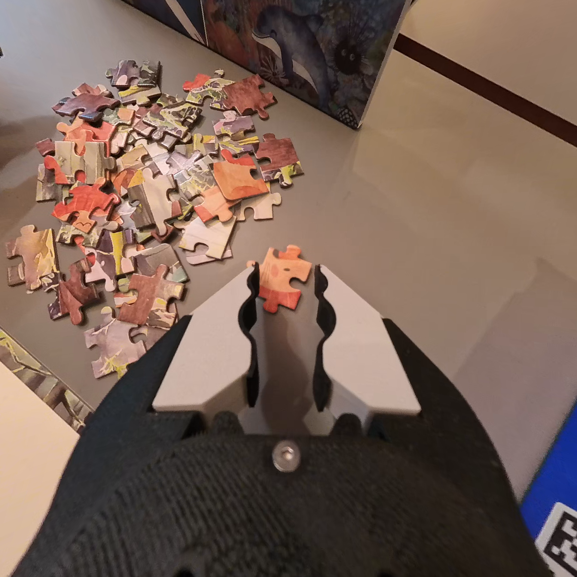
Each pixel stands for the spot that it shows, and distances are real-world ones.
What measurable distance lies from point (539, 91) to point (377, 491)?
1.087ft

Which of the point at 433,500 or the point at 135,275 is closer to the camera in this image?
the point at 433,500

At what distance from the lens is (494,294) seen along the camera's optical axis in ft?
0.548

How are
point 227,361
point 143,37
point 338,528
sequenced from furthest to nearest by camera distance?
point 143,37, point 227,361, point 338,528

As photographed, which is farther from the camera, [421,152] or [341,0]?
[421,152]

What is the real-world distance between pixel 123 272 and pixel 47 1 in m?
0.280

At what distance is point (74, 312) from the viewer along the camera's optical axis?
0.511 ft

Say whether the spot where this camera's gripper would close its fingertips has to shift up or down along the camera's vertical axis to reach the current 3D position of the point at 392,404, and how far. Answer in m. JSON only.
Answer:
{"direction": "down", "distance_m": 0.045}

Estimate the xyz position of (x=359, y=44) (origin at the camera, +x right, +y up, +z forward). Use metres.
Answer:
(0.044, 0.153, 0.152)

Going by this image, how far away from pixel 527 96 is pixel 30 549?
1.198 feet

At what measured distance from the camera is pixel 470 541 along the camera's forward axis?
0.130 ft

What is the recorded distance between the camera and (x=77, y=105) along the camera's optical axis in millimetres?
185

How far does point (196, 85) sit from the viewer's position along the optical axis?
0.201 meters

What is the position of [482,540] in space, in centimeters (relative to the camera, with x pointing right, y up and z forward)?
(3.2, -4.1, 4.0)

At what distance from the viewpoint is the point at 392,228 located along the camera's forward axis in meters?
0.177

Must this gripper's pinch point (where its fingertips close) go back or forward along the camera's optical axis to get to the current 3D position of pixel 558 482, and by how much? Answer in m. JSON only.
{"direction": "back", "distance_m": 0.022}

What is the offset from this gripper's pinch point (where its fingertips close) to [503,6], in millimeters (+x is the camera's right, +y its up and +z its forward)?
(205, 255, 79)

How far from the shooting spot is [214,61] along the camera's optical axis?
20.9 centimetres

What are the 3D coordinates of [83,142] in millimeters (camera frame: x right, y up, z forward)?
(-151, 107, 178)

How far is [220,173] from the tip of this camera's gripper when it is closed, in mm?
84

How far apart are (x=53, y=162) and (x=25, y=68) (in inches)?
4.32

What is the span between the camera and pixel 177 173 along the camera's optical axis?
17.7 centimetres

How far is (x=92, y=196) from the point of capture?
172mm

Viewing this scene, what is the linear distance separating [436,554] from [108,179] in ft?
0.798

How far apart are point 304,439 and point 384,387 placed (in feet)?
0.094

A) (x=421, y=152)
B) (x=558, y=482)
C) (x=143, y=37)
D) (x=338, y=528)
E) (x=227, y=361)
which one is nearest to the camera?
(x=338, y=528)

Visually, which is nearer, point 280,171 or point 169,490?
point 169,490
